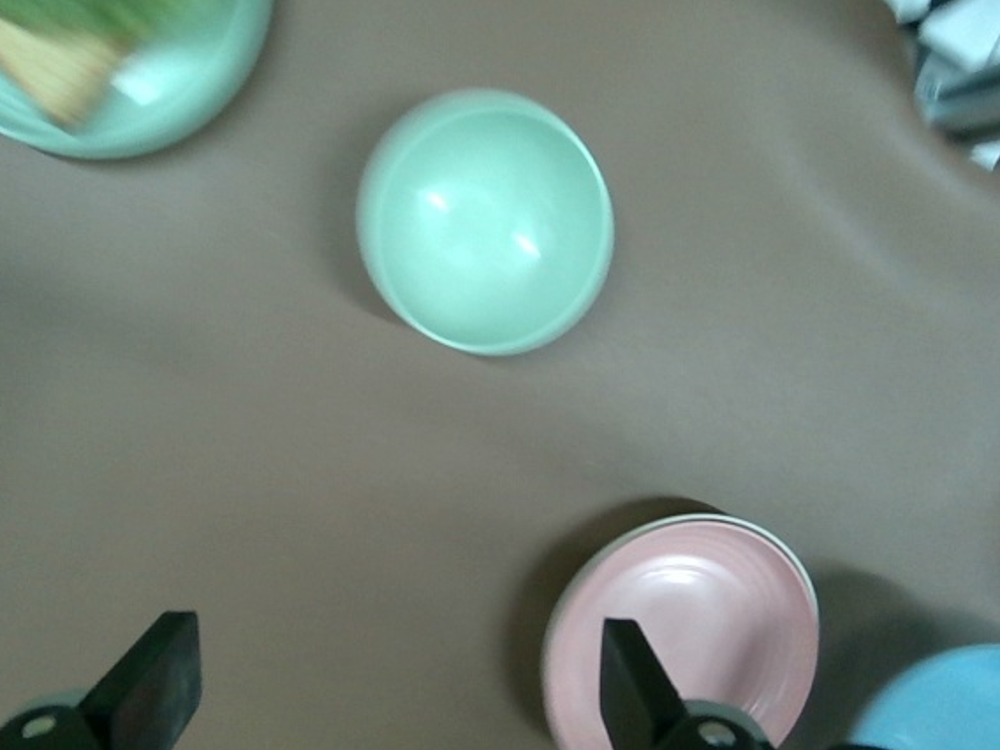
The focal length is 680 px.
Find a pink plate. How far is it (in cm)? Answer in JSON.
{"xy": [722, 601], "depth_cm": 46.7}
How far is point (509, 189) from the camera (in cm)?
40.2
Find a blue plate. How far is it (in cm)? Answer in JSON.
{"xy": [182, 76], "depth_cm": 37.6}
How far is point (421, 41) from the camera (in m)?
0.40
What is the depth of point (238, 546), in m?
0.43
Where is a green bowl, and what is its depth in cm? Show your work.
Position in the image: (483, 205)
Edges: (429, 335), (543, 107)
Apparent size = sqrt((543 - 429)^2 + (335 - 107)^2) = 255 px
True size: about 13.7 cm
Depth = focal length * true size / apparent size = 680 * 13.7 / 255 = 36.5 cm
